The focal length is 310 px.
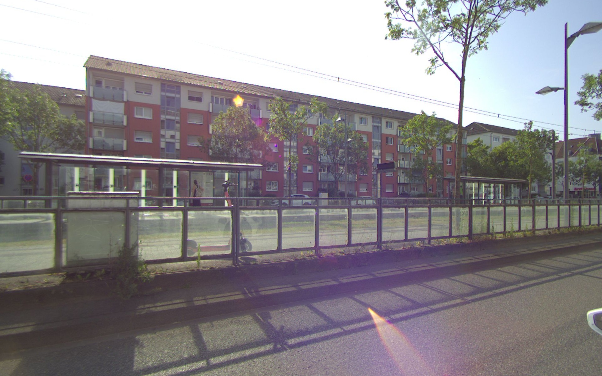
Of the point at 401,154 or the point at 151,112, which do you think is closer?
the point at 151,112

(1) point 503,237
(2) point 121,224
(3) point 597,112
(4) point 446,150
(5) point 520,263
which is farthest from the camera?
(4) point 446,150

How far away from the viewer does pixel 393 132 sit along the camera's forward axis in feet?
177

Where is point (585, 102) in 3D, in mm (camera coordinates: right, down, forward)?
(13439, -4020, 14719)

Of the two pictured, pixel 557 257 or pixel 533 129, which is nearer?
pixel 557 257

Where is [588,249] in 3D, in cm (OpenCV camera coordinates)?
(727, 145, 786)

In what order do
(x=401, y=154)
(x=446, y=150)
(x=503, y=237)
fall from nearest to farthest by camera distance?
1. (x=503, y=237)
2. (x=401, y=154)
3. (x=446, y=150)

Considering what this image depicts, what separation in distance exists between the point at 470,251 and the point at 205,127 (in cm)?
3671

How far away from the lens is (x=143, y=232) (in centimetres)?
406

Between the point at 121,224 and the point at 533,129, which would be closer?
the point at 121,224

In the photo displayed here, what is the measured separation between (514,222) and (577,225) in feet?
11.8

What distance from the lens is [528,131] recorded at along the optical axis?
96.5 feet

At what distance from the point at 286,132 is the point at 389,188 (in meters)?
39.3

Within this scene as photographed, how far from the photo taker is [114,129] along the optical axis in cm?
3490

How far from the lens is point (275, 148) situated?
1710 inches

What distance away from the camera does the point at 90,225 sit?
392 cm

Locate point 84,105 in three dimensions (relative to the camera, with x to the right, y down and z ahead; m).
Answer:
(-23.17, -8.59, 32.62)

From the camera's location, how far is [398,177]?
177ft

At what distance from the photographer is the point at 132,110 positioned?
3480 centimetres

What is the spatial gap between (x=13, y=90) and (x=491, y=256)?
27.3 meters

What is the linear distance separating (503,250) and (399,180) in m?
49.8

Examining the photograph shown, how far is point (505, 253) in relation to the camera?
6863 mm

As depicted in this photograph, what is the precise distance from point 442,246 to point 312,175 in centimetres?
3955
